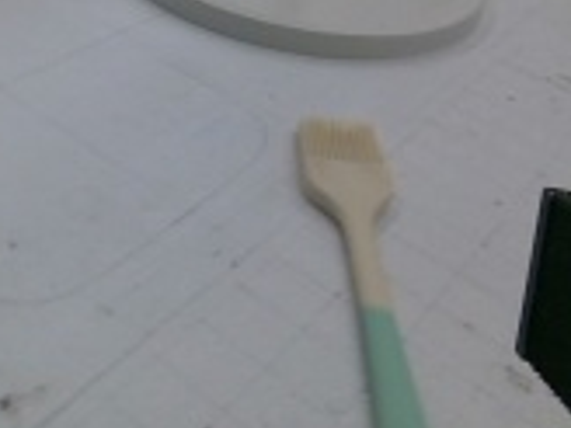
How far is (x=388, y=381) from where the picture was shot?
223mm

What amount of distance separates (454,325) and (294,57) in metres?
0.16

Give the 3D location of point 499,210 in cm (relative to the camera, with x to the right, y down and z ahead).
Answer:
(7.7, -0.2, 30.0)

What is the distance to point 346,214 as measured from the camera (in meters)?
0.27

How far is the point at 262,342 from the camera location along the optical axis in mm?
225

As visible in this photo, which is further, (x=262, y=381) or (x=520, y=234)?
(x=520, y=234)

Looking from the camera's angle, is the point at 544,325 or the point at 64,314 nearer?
the point at 544,325

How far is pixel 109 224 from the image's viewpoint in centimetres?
24.7

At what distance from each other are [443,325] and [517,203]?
7.9 cm

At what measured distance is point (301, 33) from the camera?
0.35 m

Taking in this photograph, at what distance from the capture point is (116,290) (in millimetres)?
226

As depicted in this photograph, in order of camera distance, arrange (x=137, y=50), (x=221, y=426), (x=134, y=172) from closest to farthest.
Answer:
1. (x=221, y=426)
2. (x=134, y=172)
3. (x=137, y=50)

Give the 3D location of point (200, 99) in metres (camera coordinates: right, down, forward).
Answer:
(-0.036, -0.048, 0.314)

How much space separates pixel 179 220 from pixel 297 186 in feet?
0.17

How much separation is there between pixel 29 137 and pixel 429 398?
0.537 feet

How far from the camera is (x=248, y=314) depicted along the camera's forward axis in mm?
232

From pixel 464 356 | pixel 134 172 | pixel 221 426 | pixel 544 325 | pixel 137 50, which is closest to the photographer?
pixel 544 325

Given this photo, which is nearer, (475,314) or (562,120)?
(475,314)

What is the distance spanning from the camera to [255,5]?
14.35 inches

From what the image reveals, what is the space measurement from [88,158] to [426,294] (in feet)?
0.41

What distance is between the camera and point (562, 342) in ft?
0.34

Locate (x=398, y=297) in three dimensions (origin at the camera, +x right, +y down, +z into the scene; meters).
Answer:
(0.034, 0.026, 0.253)

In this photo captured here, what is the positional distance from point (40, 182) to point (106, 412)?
95 millimetres
